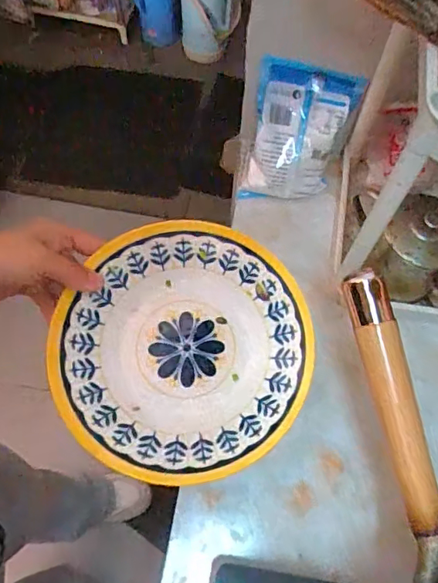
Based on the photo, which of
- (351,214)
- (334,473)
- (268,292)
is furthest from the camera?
(351,214)

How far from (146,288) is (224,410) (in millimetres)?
117

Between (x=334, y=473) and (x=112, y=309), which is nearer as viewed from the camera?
(x=112, y=309)

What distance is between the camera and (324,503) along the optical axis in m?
0.492

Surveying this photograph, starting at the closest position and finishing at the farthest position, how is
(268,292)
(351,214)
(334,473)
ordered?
1. (268,292)
2. (334,473)
3. (351,214)

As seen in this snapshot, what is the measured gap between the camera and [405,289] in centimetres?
51.4

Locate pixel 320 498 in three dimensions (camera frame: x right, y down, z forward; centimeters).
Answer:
(9.9, 20.1, 49.4)

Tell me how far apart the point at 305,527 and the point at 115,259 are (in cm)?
31.1

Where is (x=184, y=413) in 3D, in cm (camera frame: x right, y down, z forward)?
(-2.7, 9.4, 39.3)

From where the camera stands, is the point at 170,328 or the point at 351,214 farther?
the point at 351,214

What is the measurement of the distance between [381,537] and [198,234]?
1.087ft

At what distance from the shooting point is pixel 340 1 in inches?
24.92

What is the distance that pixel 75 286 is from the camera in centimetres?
38.8

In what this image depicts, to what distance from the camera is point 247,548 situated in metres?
0.481

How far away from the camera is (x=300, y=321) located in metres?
0.398

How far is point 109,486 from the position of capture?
106.1cm

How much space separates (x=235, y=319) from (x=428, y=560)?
0.711ft

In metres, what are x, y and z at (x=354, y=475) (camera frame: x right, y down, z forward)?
(0.133, 0.180, 0.497)

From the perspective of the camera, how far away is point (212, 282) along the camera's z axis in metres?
0.421

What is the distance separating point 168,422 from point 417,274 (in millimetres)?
289

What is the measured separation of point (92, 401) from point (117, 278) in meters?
0.097

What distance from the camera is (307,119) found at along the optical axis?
0.558m

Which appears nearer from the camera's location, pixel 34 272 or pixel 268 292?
pixel 34 272
